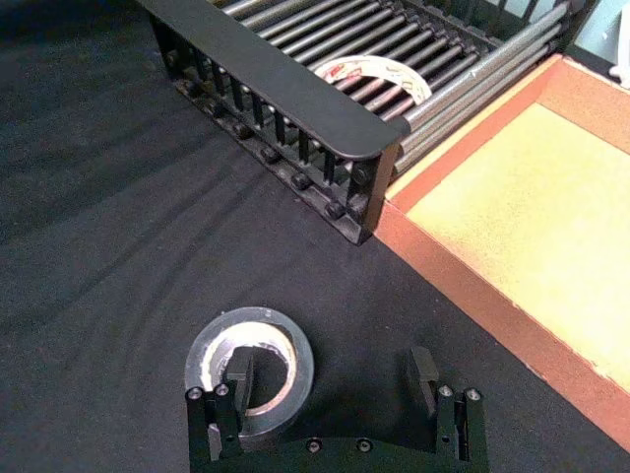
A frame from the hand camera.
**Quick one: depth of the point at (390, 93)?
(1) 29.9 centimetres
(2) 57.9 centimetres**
1

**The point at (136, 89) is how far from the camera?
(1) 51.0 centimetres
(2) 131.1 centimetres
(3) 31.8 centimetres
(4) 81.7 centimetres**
3

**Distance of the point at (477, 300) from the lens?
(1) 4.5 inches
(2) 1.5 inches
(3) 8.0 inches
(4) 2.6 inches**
3

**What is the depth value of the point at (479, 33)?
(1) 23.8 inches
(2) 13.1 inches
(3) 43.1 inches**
2

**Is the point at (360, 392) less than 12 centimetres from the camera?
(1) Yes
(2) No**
2

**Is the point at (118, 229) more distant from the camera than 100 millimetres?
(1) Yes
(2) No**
1

